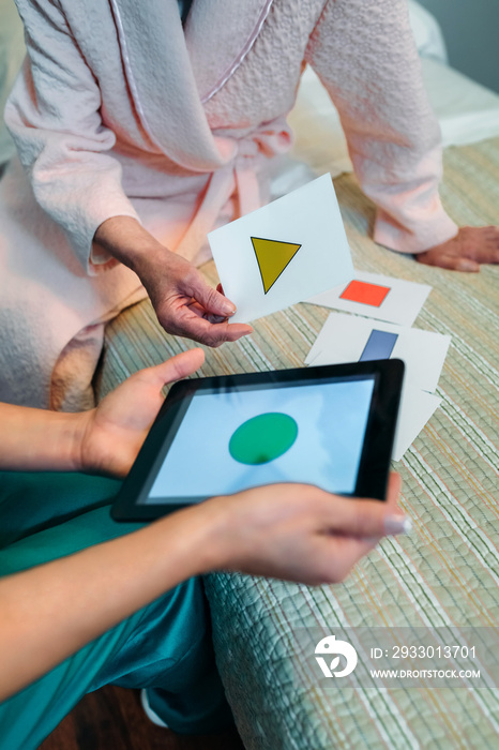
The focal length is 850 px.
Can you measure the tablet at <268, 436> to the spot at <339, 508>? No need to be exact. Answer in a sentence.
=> The segment joining the tablet at <268, 436> and the spot at <339, 508> has a length of 0.11 meters.
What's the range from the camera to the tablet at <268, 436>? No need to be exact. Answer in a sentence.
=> The tablet at <268, 436> appears at a camera distance of 0.72 meters.
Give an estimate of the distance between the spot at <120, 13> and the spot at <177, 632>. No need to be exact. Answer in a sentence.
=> distance from the spot at <120, 13> to the spot at <177, 632> is roughly 0.63 meters
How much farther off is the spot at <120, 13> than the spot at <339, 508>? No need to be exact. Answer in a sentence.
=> The spot at <120, 13> sits deeper in the scene than the spot at <339, 508>, by 0.23 meters.
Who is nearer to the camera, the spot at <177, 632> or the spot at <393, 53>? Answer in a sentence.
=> In the comparison between the spot at <177, 632> and the spot at <393, 53>, the closer to the camera is the spot at <177, 632>.
